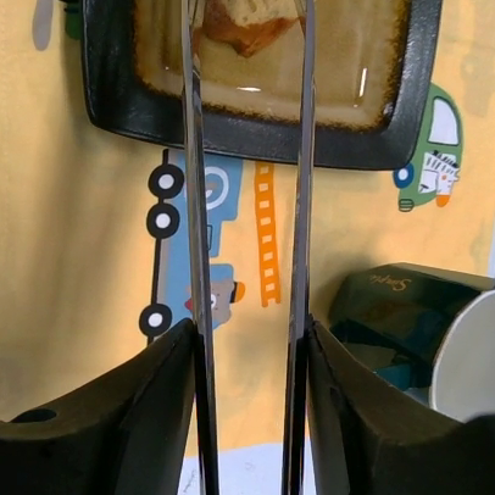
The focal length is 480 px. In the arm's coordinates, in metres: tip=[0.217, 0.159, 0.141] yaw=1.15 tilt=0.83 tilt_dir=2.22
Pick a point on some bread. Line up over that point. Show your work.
Bread: pixel (246, 9)
Going straight down, the gripper lands at: (150, 269)
Error right in the image ≈ 0.043 m
Error up in the image ≈ 0.130 m
Image right, in the arm's axes = (cos(yaw), sin(yaw)) = (cos(1.15), sin(1.15)) = (0.408, 0.913)
Image up, in the arm's axes = (-sin(yaw), cos(yaw)) = (-0.913, 0.408)
Move = error right × image right + error up × image up = 0.043 × (0.408, 0.913) + 0.130 × (-0.913, 0.408) = (-0.101, 0.092) m
Goal = tip + move = (0.217, 0.159) + (-0.101, 0.092) = (0.116, 0.251) m
Distance to move = √((-0.101)² + 0.092²) = 0.137 m
Lined up already (within 0.02 m)? 0.137 ≥ 0.02, so no
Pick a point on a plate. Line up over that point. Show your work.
Plate: pixel (246, 131)
Going straight down, the gripper lands at: (150, 269)
Error right in the image ≈ 0.047 m
Error up in the image ≈ 0.074 m
Image right, in the arm's axes = (cos(yaw), sin(yaw)) = (cos(1.15), sin(1.15)) = (0.408, 0.913)
Image up, in the arm's axes = (-sin(yaw), cos(yaw)) = (-0.913, 0.408)
Move = error right × image right + error up × image up = 0.047 × (0.408, 0.913) + 0.074 × (-0.913, 0.408) = (-0.048, 0.073) m
Goal = tip + move = (0.217, 0.159) + (-0.048, 0.073) = (0.169, 0.232) m
Distance to move = √((-0.048)² + 0.073²) = 0.087 m
Lined up already (within 0.02 m)? 0.087 ≥ 0.02, so no
